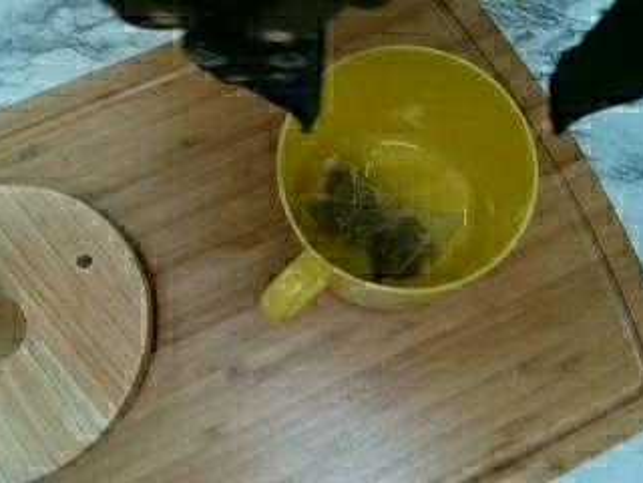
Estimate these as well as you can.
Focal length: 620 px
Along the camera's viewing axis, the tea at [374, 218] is 12 inches out.
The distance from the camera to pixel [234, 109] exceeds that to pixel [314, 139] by 2 inches.
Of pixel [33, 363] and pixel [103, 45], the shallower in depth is pixel [33, 363].
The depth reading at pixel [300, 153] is 12 inches.
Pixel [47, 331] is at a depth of 11 inches.
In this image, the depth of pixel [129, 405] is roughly 12 inches.
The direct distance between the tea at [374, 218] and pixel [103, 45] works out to 8 inches.
